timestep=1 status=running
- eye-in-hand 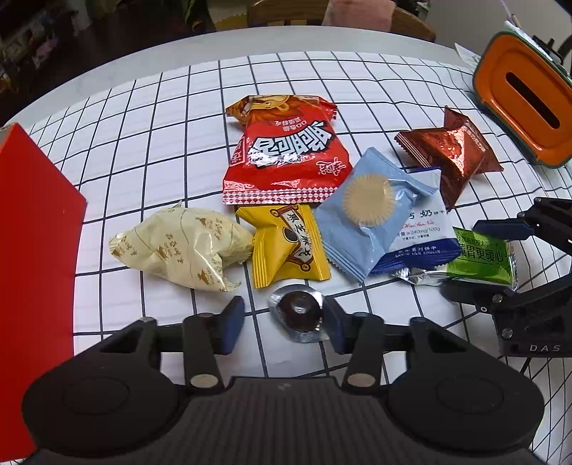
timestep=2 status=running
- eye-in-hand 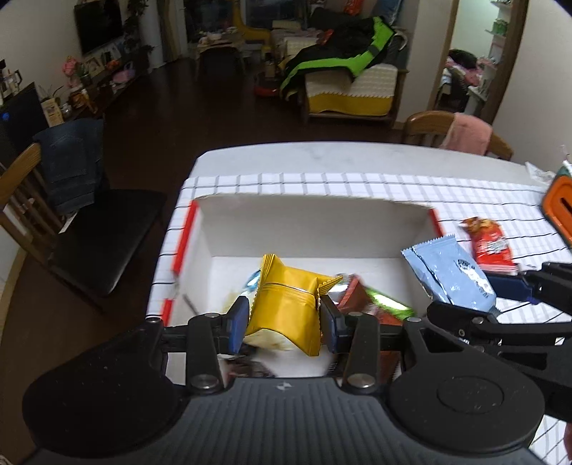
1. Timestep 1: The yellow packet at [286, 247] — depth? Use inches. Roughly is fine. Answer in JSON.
{"result_in": 6}
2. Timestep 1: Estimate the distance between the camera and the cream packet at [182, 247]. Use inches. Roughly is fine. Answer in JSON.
{"result_in": 5}
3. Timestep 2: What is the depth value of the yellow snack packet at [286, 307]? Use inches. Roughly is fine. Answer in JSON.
{"result_in": 6}
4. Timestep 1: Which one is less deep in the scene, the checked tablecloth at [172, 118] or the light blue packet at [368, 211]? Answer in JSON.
{"result": "light blue packet"}
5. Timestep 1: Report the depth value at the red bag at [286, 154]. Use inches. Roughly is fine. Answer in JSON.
{"result_in": 7}
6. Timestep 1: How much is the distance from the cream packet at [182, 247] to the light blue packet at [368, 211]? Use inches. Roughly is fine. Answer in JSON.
{"result_in": 4}
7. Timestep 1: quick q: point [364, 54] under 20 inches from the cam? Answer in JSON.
{"result": true}
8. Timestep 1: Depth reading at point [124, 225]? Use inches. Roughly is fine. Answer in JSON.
{"result_in": 7}
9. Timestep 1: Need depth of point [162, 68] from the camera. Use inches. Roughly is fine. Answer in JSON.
{"result_in": 11}
